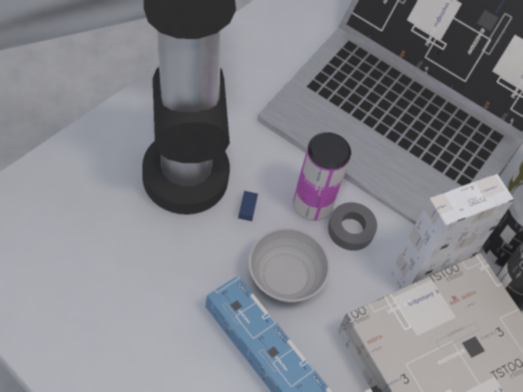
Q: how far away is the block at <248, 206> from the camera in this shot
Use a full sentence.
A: The camera sees the block at <248, 206> at a depth of 46.2 inches.
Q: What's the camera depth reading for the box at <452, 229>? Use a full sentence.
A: Relative to the camera, the box at <452, 229> sits at a depth of 39.7 inches.
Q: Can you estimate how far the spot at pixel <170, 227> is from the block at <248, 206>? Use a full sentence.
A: The block at <248, 206> and the spot at pixel <170, 227> sit about 4.1 inches from each other.
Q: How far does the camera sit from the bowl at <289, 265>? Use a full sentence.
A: Relative to the camera, the bowl at <289, 265> sits at a depth of 45.1 inches.
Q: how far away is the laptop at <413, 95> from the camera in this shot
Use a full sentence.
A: In this image, the depth of the laptop at <413, 95> is roughly 51.0 inches.
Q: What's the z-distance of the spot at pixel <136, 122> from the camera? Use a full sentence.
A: The range from the camera to the spot at pixel <136, 122> is 48.6 inches.
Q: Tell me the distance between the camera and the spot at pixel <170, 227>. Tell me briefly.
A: The spot at pixel <170, 227> sits 45.7 inches from the camera.
